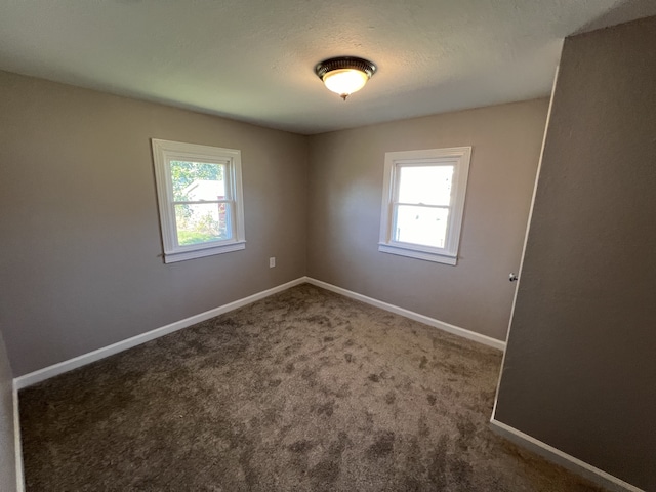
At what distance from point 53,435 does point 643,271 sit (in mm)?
3271

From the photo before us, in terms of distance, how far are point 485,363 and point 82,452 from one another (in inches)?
115

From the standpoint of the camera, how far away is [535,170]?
215 centimetres

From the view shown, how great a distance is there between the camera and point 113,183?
2178 millimetres

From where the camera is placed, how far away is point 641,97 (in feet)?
3.62

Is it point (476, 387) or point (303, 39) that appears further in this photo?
point (476, 387)

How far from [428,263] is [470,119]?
4.78ft

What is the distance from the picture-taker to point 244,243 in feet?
10.7

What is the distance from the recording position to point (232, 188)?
3039 millimetres

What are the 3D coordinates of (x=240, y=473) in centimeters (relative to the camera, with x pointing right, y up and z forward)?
(-47, -122, 140)

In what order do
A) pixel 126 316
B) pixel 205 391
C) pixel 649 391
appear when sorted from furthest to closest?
pixel 126 316, pixel 205 391, pixel 649 391

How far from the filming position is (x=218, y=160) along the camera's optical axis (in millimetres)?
2859

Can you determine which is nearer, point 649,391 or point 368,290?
point 649,391

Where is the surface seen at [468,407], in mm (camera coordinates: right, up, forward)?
(999, -1144, 1844)

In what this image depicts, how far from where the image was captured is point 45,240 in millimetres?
1926

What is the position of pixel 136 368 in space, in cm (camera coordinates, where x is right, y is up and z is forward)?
(-160, -102, 218)

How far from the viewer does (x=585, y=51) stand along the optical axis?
1.19m

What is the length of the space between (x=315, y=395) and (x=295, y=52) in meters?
2.22

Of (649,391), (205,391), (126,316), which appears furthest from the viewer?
(126,316)

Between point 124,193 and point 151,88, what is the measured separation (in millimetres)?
892

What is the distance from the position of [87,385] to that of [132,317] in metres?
0.61

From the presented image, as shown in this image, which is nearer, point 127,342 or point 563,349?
point 563,349

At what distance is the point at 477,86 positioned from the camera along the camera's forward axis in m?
1.86
